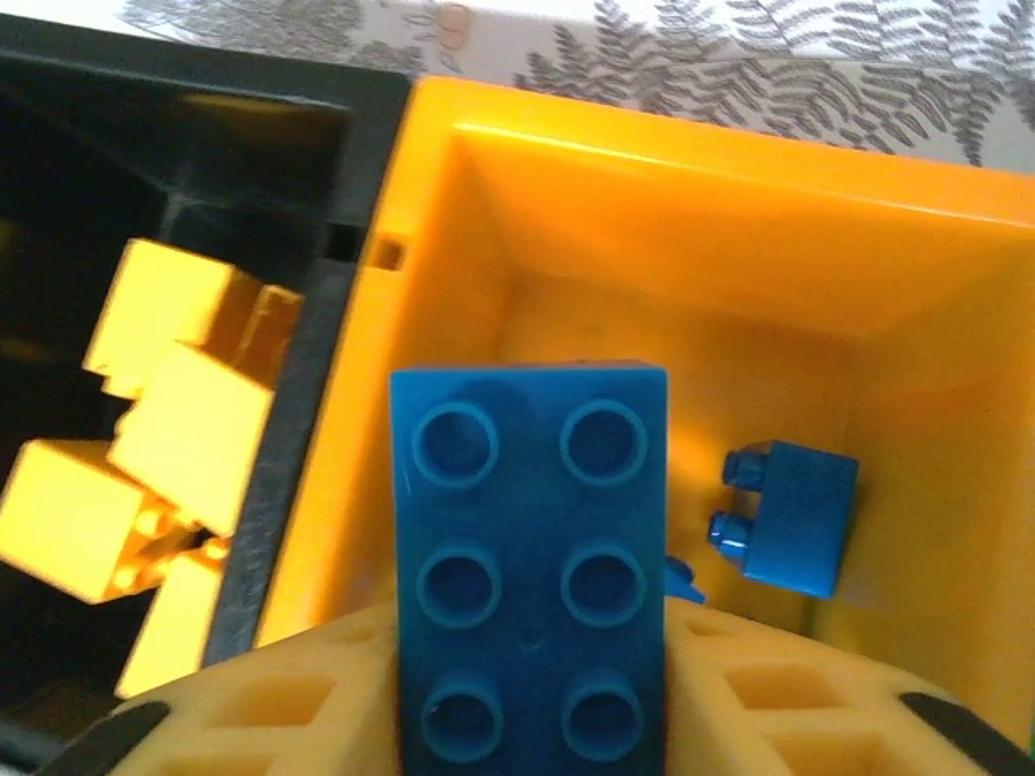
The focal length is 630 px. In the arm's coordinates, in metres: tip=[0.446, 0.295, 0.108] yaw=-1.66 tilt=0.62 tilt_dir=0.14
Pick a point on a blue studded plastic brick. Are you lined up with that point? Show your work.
Blue studded plastic brick: pixel (531, 550)
Where the gripper would land if it went straight down: (530, 628)
Error right in the picture ≈ 0.004 m
Error up in the picture ≈ 0.013 m
Picture right, in the arm's axes = (cos(yaw), sin(yaw)) = (cos(-1.66), sin(-1.66)) = (-0.089, -0.996)
Picture up, in the arm's axes = (-sin(yaw), cos(yaw)) = (0.996, -0.089)
Move = error right · picture right + error up · picture up = 0.004 · (-0.089, -0.996) + 0.013 · (0.996, -0.089) = (0.013, -0.005) m
Goal = tip + move = (0.446, 0.295) + (0.013, -0.005) = (0.459, 0.290) m
Distance to move = √(0.013² + (-0.005)²) = 0.014 m
Lined up (within 0.02 m)? 0.014 < 0.02, so yes
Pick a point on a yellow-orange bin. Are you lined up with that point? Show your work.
Yellow-orange bin: pixel (696, 227)
Where the gripper would land if it went straight down: (530, 628)
Error right in the picture ≈ 0.031 m
Error up in the picture ≈ 0.071 m
Picture right, in the arm's axes = (cos(yaw), sin(yaw)) = (cos(-1.66), sin(-1.66)) = (-0.089, -0.996)
Picture up, in the arm's axes = (-sin(yaw), cos(yaw)) = (0.996, -0.089)
Move = error right · picture right + error up · picture up = 0.031 · (-0.089, -0.996) + 0.071 · (0.996, -0.089) = (0.068, -0.037) m
Goal = tip + move = (0.446, 0.295) + (0.068, -0.037) = (0.514, 0.258) m
Distance to move = √(0.068² + (-0.037)²) = 0.077 m
Lined up (within 0.02 m)? 0.077 ≥ 0.02, so no
